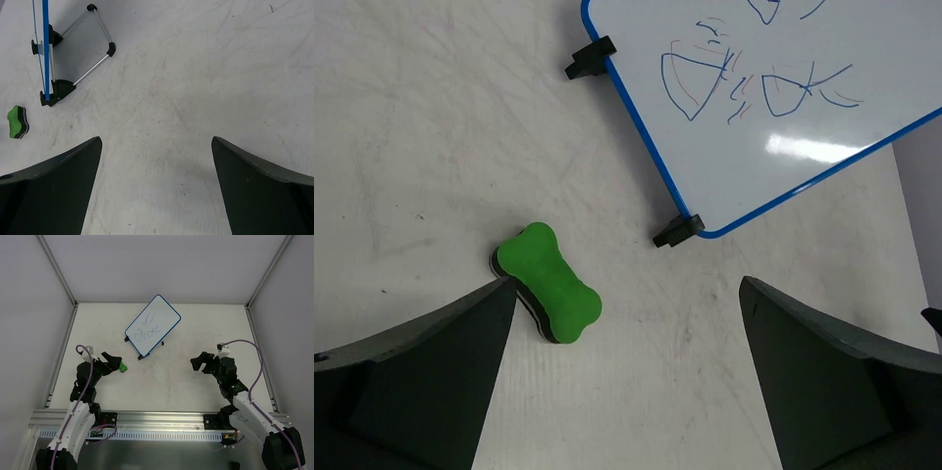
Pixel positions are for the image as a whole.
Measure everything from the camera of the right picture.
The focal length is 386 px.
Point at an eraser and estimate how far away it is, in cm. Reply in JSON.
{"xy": [550, 284], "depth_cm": 22.6}
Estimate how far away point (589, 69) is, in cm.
28.7
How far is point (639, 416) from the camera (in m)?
0.266
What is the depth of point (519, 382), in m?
0.221
